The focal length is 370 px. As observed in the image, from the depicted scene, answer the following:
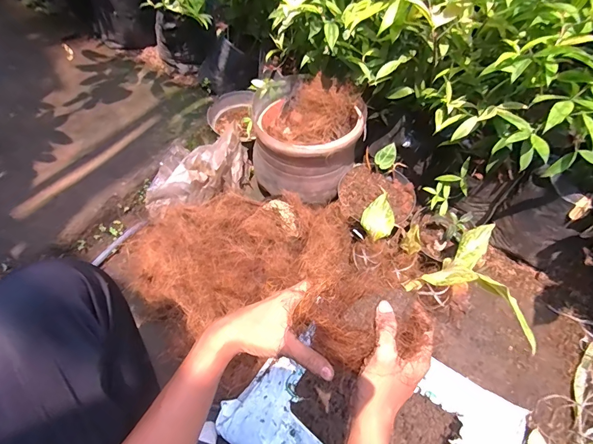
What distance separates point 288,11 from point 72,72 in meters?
0.777

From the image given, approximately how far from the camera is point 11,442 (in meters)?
0.332

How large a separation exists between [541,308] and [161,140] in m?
1.009

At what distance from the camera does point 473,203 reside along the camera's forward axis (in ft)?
2.695

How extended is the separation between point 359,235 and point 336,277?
0.373 meters

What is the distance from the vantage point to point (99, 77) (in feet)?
3.692

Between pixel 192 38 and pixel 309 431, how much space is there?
3.430ft

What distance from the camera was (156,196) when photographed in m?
0.872

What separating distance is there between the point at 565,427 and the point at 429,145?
61.6 centimetres

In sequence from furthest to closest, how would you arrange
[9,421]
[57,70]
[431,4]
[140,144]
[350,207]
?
[57,70], [140,144], [350,207], [431,4], [9,421]

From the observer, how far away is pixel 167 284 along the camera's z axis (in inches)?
26.76

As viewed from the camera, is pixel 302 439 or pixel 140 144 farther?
pixel 140 144

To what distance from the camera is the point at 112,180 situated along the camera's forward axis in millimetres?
923

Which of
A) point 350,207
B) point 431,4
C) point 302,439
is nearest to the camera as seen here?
point 302,439

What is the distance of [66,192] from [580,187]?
114.8 cm

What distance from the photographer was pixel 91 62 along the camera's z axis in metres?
1.153

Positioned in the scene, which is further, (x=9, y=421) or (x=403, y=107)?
(x=403, y=107)

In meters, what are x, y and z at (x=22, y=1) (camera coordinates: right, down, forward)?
(-0.963, -0.775, 1.288)

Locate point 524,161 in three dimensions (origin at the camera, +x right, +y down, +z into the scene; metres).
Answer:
(0.431, -0.115, 0.694)

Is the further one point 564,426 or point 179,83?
point 179,83

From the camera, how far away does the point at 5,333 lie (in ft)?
1.141

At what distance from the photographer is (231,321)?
40.7 cm

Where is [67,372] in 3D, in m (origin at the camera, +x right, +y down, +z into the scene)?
(-0.222, 0.146, 0.356)
